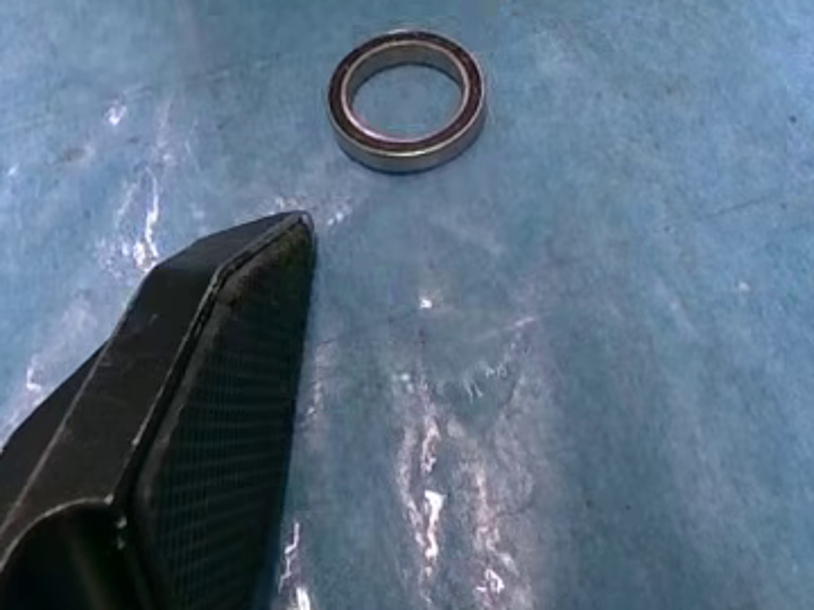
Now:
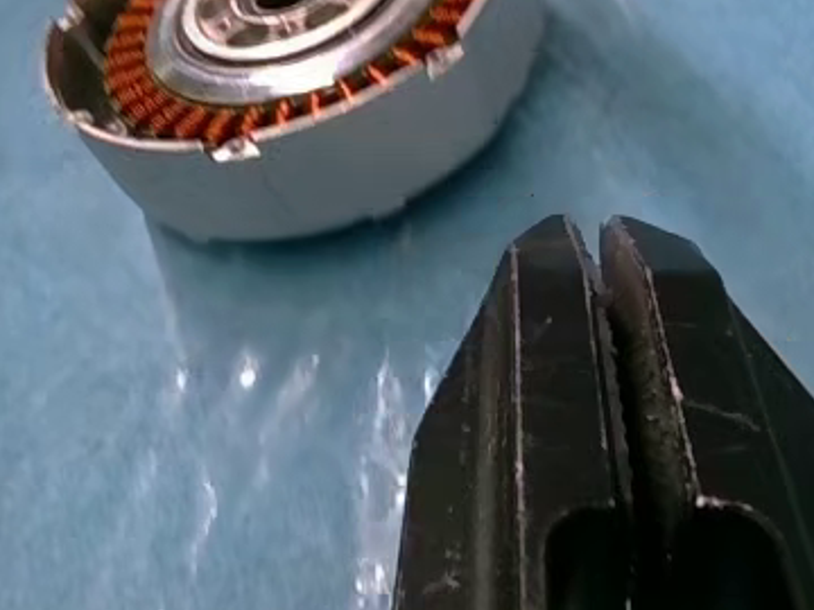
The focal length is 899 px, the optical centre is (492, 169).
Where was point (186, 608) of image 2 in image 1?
hidden
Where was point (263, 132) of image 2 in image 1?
moved
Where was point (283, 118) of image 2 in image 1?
moved
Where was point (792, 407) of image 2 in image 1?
on the gripper
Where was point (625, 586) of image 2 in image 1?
on the gripper
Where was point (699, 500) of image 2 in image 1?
on the gripper
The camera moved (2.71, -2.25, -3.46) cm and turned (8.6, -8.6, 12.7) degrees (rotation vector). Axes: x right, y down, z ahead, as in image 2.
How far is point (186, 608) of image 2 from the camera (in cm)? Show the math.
In image 1: hidden, so can't triangulate
Depth ≈ 13.4 cm
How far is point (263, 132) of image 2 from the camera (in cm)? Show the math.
In image 1: it moved, so can't triangulate
Depth ≈ 15.1 cm
